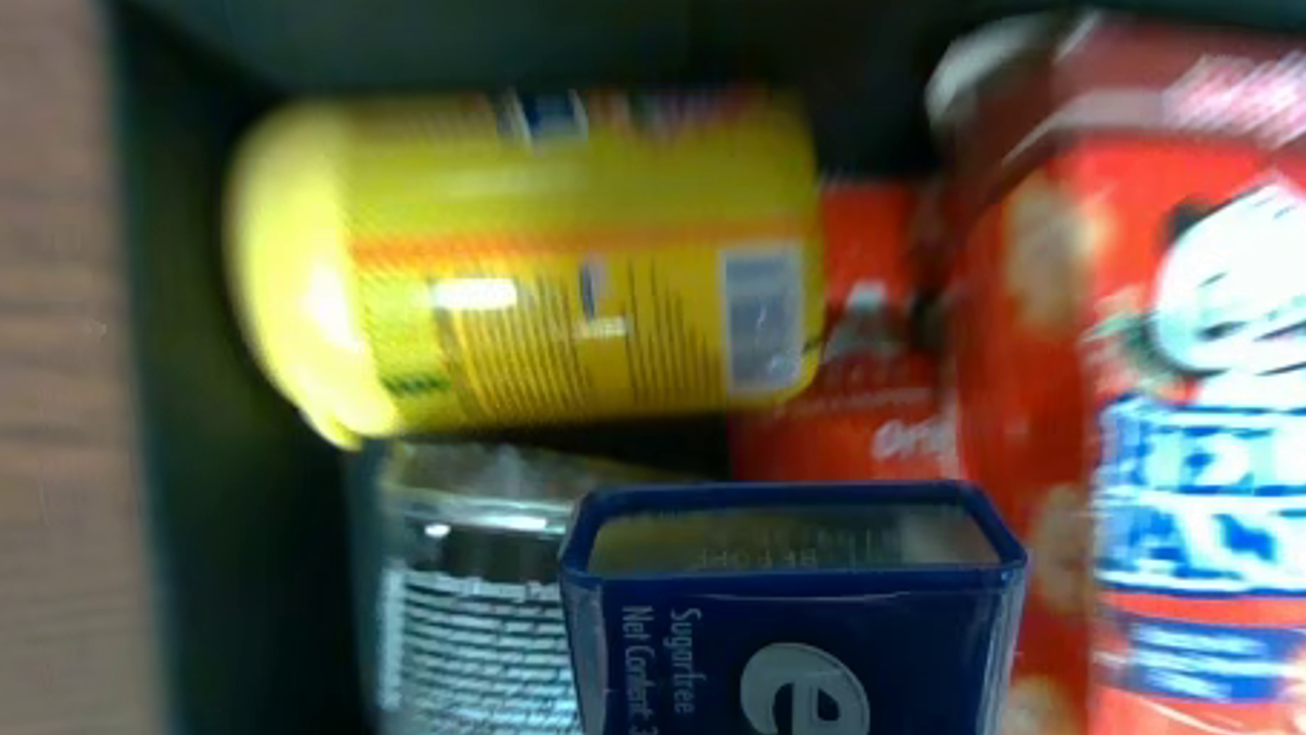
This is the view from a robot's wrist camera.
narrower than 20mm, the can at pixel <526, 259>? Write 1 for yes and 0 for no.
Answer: 0
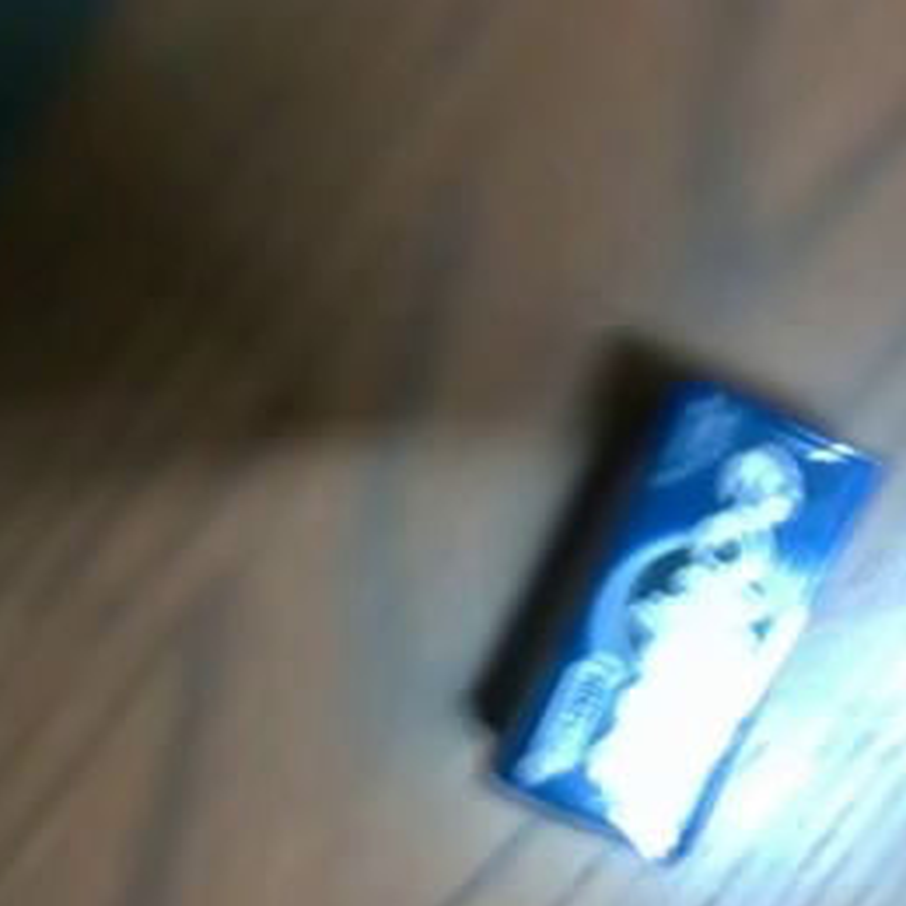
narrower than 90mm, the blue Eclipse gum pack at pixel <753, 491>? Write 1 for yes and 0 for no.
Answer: 1
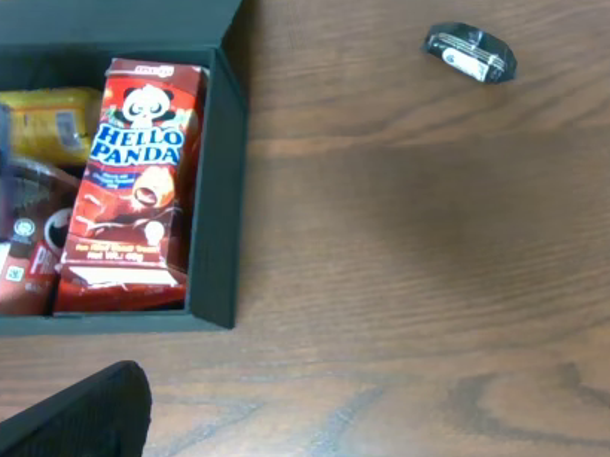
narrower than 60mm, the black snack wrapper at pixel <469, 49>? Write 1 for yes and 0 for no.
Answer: 1
